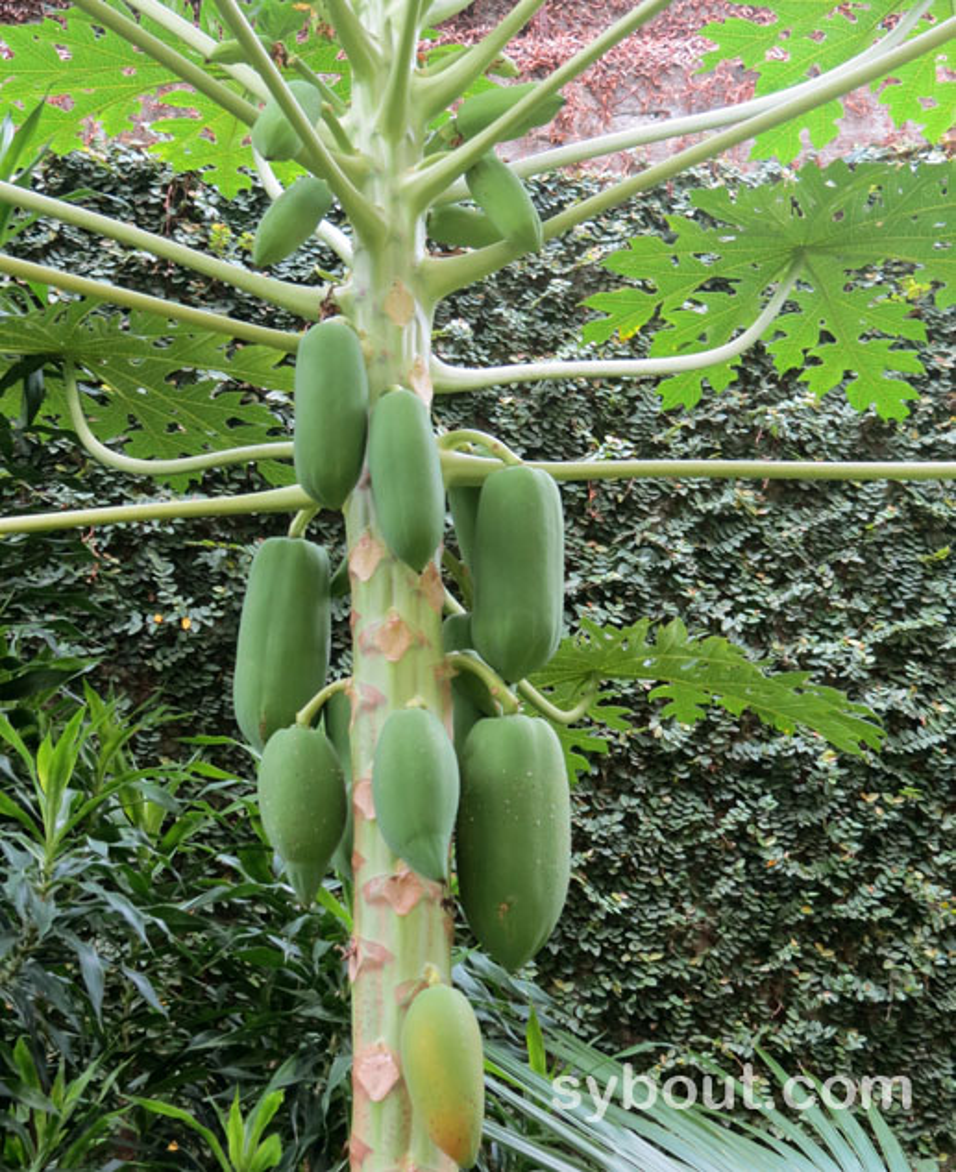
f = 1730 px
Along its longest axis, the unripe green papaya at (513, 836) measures 21 centimetres.
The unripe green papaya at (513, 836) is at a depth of 147 centimetres.
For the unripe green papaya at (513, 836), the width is 10 centimetres.
